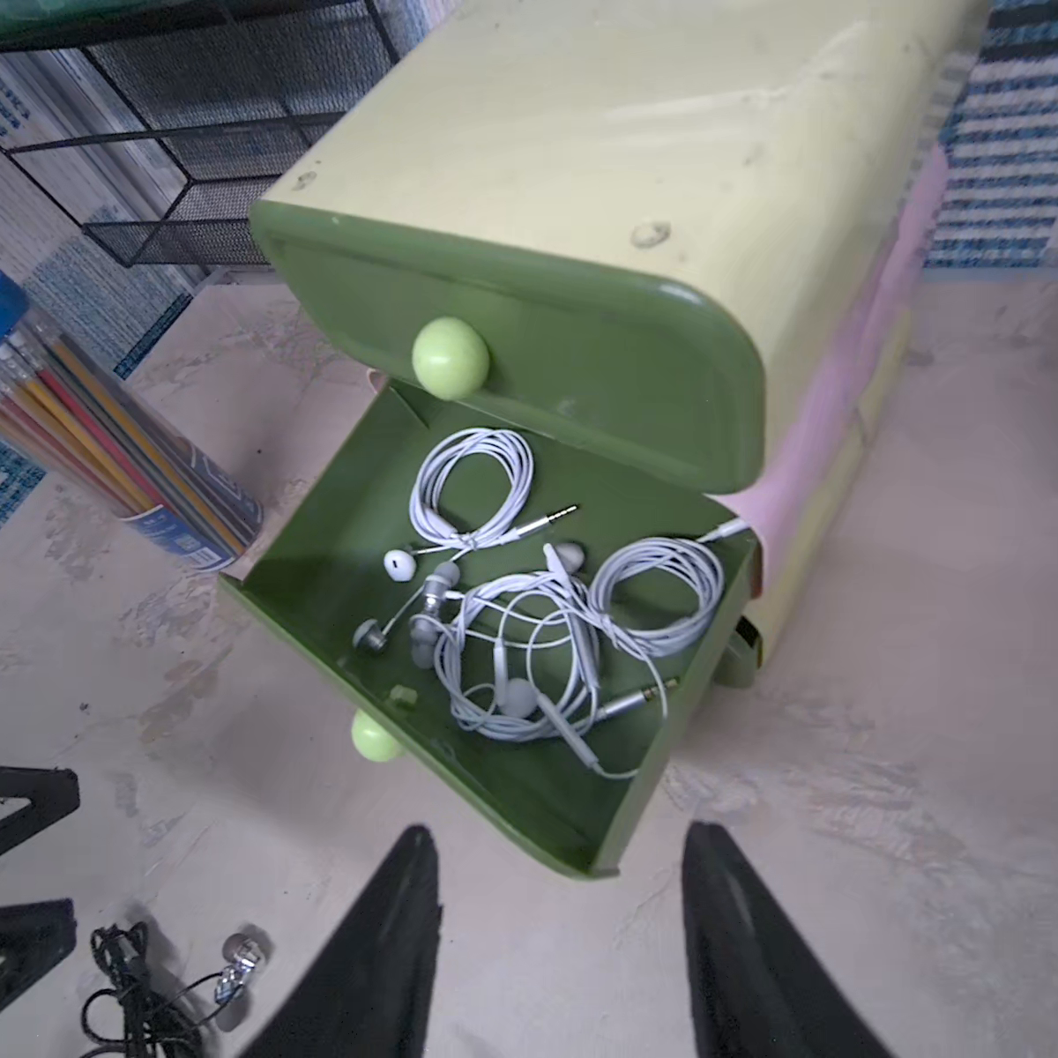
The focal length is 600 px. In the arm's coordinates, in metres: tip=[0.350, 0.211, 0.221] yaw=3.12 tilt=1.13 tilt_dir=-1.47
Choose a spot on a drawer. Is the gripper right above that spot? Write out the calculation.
Drawer: at (316, 585)
Going straight down, the gripper lands at: (685, 958)
Gap right in the picture ≈ -0.161 m
Gap up in the picture ≈ 0.143 m
Picture right, in the arm's axes = (cos(yaw), sin(yaw)) = (cos(3.12), sin(3.12)) = (-1.000, 0.022)
Picture up, in the arm's axes = (-sin(yaw), cos(yaw)) = (-0.022, -1.000)
Move = gap right * picture right + gap up * picture up = -0.161 * (-1.000, 0.022) + 0.143 * (-0.022, -1.000) = (0.158, -0.147) m
Goal = tip + move = (0.350, 0.211) + (0.158, -0.147) = (0.508, 0.064) m
Length of the move = sqrt(0.158^2 + (-0.147)^2) = 0.216 m
Lined up (within 0.02 m)? 0.216 >= 0.02, so no
